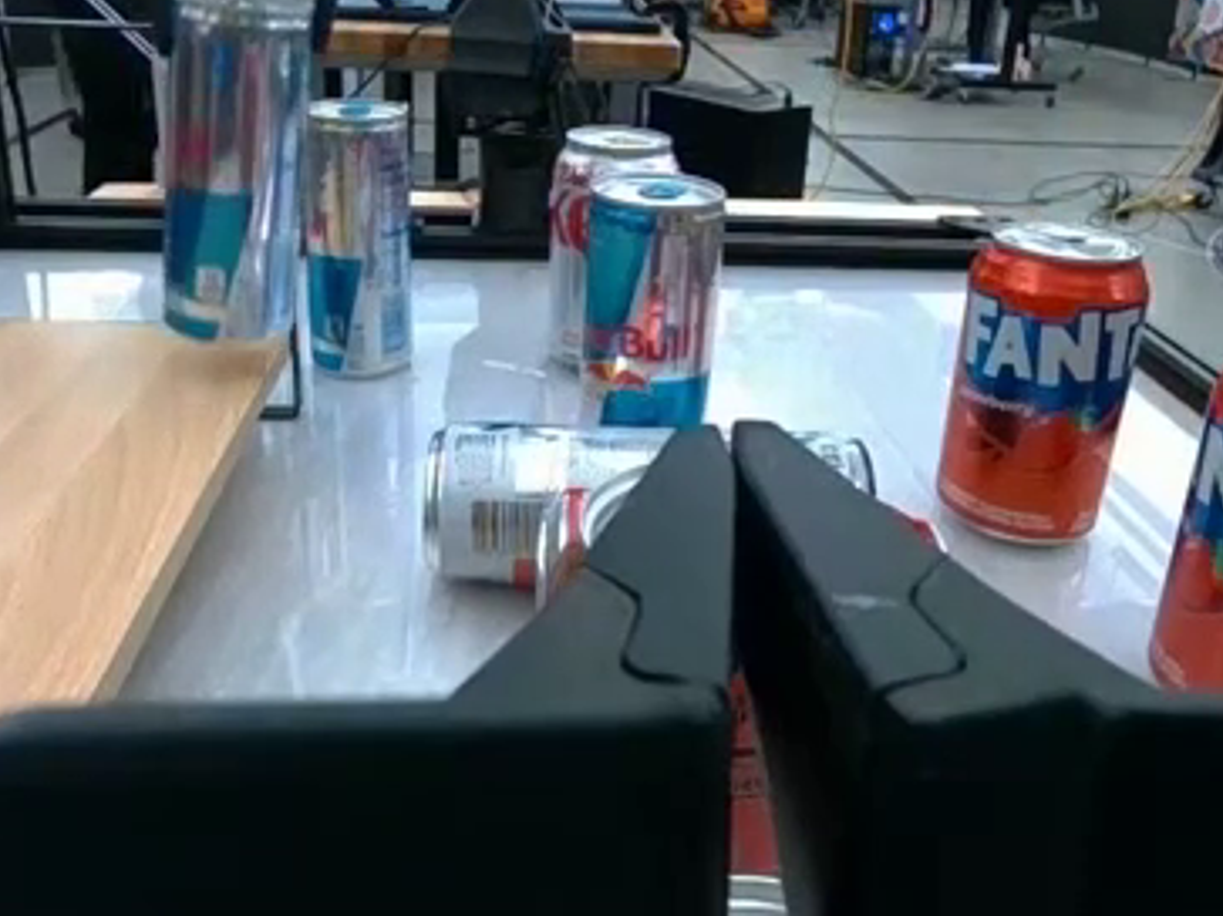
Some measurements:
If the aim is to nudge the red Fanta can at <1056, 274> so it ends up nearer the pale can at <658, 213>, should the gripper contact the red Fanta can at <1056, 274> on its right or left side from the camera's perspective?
right
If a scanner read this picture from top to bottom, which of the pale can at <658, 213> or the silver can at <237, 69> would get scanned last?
the pale can
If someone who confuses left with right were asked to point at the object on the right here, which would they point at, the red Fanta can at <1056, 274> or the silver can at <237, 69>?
the silver can
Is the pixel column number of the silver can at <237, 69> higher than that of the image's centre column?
no
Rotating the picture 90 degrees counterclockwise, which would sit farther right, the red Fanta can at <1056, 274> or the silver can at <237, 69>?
the red Fanta can
